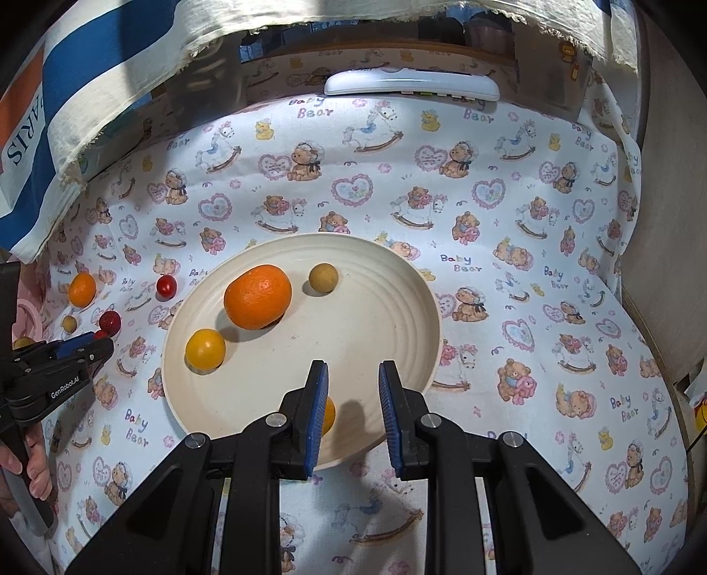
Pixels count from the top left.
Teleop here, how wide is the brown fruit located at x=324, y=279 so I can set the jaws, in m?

About 0.023m, judging by the image.

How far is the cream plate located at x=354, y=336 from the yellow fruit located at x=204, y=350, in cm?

Roughly 10.3cm.

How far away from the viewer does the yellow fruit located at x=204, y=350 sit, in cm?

Somewhere near 15.8cm.

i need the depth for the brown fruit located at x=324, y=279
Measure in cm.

Roughly 20.4cm.

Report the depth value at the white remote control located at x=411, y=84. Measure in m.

Estimated at 0.153m.

